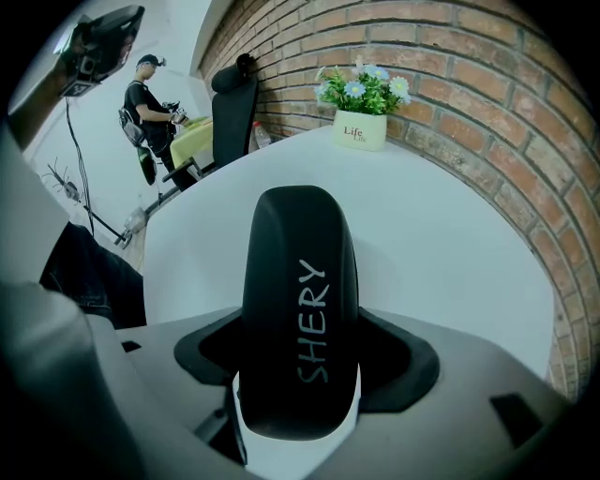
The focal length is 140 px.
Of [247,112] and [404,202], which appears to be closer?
[404,202]

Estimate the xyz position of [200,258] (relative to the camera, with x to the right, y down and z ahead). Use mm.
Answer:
(-135, 25, 167)

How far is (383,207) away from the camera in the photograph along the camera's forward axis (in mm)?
183

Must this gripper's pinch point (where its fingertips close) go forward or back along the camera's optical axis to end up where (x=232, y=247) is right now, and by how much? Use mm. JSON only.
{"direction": "forward", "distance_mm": 64}

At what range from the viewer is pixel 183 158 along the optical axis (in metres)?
0.905

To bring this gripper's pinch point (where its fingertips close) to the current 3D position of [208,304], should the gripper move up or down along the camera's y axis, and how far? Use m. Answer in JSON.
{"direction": "down", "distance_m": 0.019}

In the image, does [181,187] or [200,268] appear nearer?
[200,268]

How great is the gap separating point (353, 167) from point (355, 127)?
102 mm

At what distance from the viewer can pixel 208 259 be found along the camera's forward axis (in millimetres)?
165

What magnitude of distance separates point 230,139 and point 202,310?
881 millimetres

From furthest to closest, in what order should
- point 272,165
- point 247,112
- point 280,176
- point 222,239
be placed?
point 247,112
point 272,165
point 280,176
point 222,239

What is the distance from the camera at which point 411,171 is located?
228mm

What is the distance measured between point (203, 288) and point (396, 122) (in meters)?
0.510

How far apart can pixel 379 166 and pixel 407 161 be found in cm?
8.7

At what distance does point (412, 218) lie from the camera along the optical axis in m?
0.168

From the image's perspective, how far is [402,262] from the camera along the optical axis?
138mm

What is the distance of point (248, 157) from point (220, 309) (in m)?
0.335

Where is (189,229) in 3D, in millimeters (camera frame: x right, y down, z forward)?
(-184, -17, 200)

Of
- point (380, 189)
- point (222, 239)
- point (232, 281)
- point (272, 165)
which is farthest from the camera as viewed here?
point (272, 165)

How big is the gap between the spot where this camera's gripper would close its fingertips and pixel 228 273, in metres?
0.091

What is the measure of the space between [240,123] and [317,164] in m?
0.624

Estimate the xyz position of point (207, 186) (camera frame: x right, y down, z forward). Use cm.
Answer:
(-20.0, -11.6, 26.3)

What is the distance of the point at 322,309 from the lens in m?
0.077

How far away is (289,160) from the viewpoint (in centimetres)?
27.4

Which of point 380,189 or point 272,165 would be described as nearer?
point 380,189

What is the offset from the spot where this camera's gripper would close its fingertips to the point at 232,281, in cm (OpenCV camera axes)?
(-7.0, -0.6, 4.0)

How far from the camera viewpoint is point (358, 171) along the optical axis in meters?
0.234
